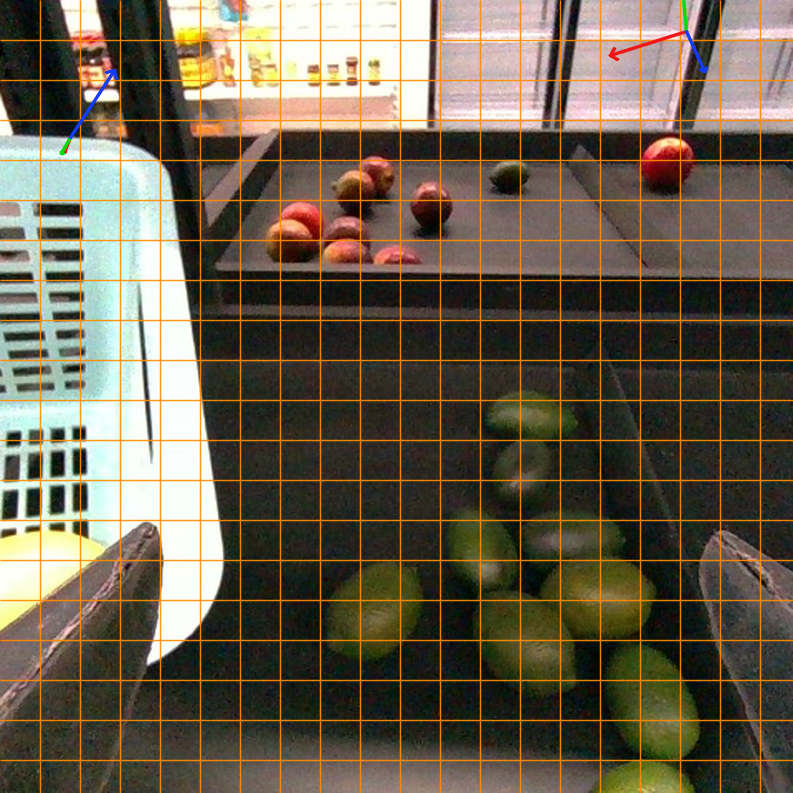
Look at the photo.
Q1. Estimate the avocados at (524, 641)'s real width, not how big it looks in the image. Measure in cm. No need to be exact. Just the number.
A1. 7

